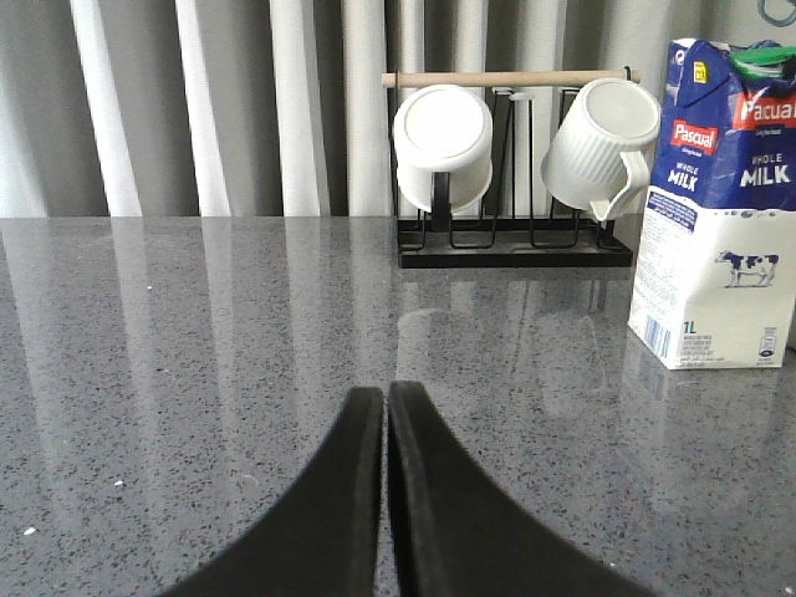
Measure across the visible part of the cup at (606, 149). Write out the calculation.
Actual size ≈ 11.8 cm
Edge pixels: (577, 208), (638, 86)
Apparent size = sqrt((638 - 577)^2 + (208 - 86)^2) = 136 px
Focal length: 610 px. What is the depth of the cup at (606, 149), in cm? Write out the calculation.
Distance = focal length * actual size / apparent size = 610 * 11.8 / 136 = 52.9 cm
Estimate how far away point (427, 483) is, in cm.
7.8
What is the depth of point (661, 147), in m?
0.415
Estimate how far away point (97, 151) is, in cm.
78.3
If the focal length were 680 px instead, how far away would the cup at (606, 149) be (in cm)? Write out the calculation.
Distance = focal length * actual size / apparent size = 680 * 11.8 / 136 = 59.0 cm
